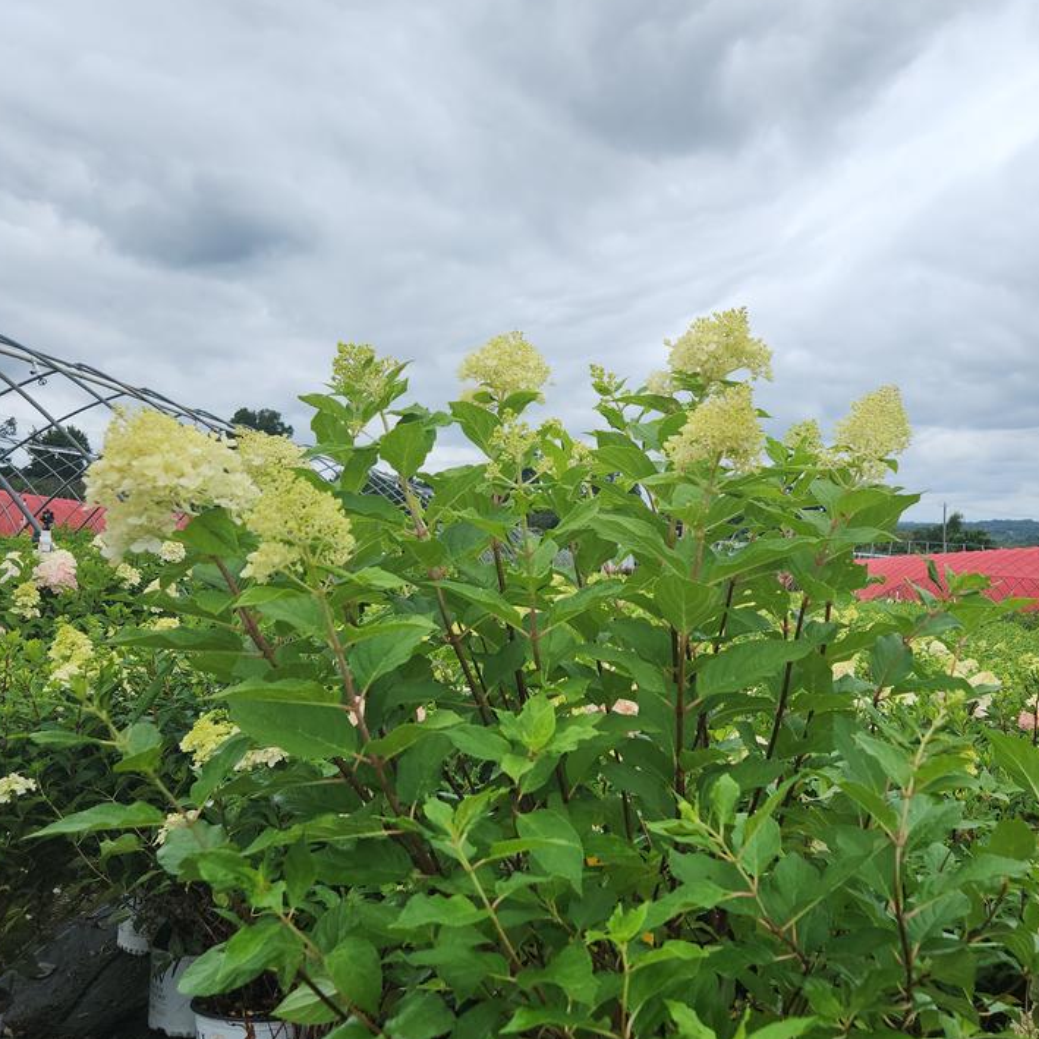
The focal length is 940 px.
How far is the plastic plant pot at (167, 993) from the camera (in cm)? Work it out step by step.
Edge pixels: (171, 958), (171, 1037)
Actual size ≈ 28.9 cm
Size in pixels = 1037 - 958 = 79 px
Distance = focal length · actual size / size in pixels = 940 · 28.9 / 79 = 343.9 cm
